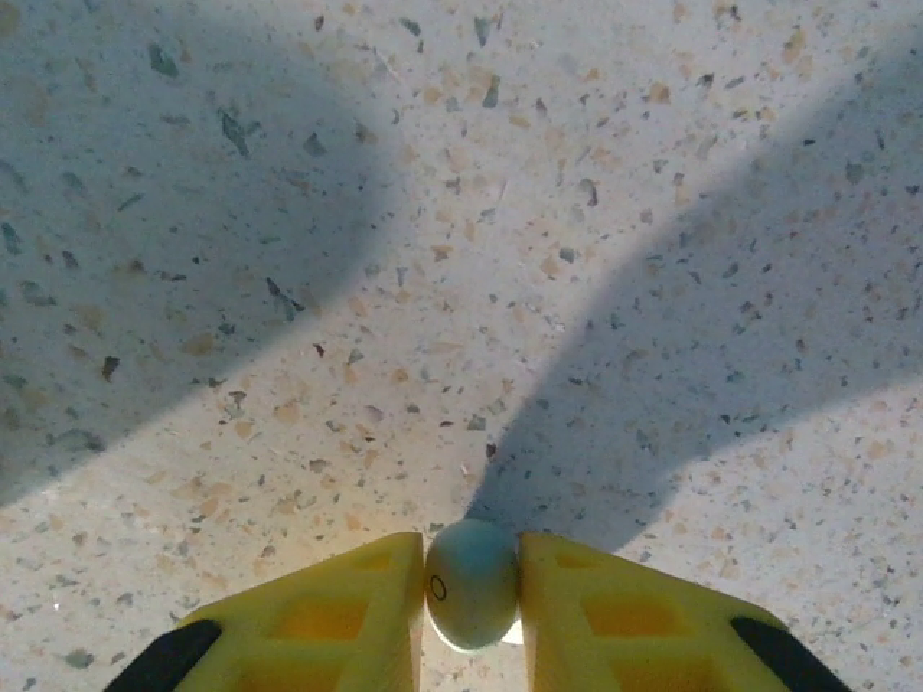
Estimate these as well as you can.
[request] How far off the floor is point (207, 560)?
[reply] Roughly 0.000 meters.
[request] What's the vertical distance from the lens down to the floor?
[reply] Roughly 0.087 meters.
